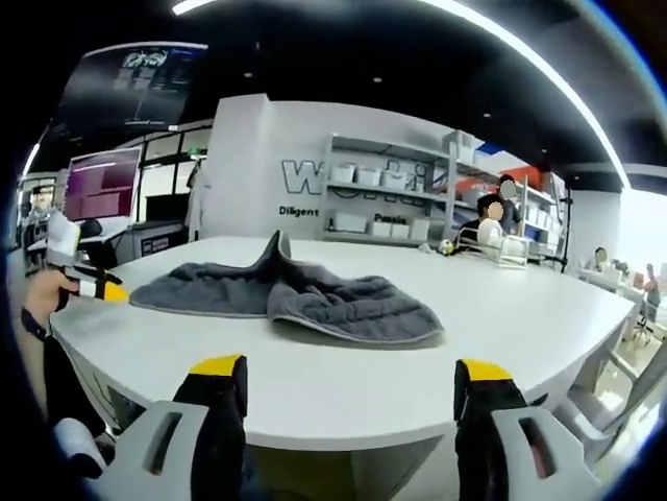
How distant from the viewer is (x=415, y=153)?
2.570 meters

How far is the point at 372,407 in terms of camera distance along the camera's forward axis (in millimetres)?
173

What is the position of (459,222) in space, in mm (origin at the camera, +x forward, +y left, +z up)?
(3027, -1717, 574)

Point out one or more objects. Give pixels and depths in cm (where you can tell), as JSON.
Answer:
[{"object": "towel", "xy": [302, 297], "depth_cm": 33.5}, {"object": "monitor", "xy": [102, 183]}]

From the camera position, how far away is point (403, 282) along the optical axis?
1.969ft

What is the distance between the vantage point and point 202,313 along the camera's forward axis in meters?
0.293

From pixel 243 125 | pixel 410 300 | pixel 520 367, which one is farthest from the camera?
pixel 243 125

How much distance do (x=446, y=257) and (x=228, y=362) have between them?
1.205 metres

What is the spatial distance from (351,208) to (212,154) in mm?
2131

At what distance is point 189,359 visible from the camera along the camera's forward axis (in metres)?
0.190

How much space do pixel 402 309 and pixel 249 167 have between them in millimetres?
2860

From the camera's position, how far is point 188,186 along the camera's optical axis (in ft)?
7.131

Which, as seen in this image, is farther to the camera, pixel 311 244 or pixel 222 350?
pixel 311 244

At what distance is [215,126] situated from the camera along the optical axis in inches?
89.32

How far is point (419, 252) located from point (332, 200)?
1.937 meters

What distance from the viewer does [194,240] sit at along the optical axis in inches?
91.34

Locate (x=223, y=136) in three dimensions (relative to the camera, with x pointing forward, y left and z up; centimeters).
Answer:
(233.0, 168.3, 170.3)

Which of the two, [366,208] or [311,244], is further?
[366,208]
